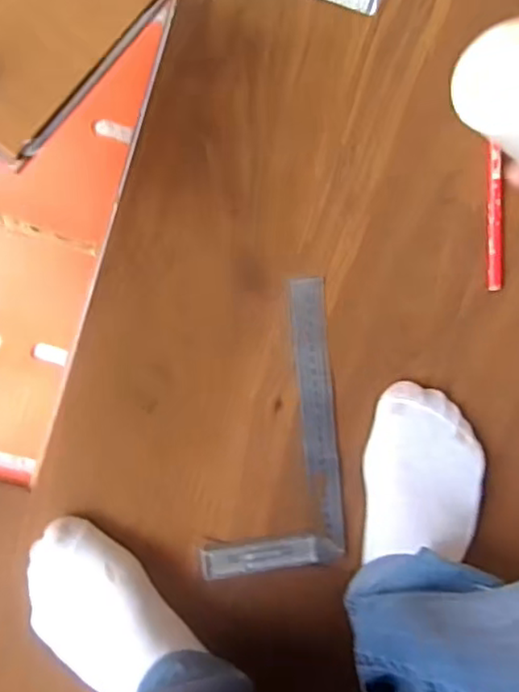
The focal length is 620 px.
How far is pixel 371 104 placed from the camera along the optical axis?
49.9 cm

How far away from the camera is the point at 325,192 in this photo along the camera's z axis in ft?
1.669

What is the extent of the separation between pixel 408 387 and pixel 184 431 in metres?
0.189

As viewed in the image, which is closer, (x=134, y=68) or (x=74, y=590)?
(x=134, y=68)

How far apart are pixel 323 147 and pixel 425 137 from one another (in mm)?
88

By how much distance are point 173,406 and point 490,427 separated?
278 mm

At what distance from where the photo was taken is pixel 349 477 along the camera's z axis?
57.9 cm

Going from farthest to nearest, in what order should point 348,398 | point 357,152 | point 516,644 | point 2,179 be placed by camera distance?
point 348,398, point 357,152, point 2,179, point 516,644

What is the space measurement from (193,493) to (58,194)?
278 millimetres

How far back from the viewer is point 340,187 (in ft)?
1.678

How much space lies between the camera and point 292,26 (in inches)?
18.21

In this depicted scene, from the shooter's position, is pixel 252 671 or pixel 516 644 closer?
pixel 516 644

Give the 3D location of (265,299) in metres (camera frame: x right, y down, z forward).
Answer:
(0.004, -0.040, 0.520)

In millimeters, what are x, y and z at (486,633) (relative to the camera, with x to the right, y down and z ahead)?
(115, 147, 374)

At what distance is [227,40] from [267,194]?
123 millimetres

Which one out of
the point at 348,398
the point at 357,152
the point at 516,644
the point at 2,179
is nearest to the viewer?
the point at 516,644

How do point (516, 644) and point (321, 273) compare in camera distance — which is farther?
point (321, 273)

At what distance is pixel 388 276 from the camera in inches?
21.25

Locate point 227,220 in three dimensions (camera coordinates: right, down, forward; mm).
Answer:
(-26, -102, 496)

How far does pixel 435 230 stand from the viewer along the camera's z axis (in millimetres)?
542

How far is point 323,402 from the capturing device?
554mm

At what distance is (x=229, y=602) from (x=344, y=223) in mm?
345

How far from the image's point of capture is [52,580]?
1.708 feet
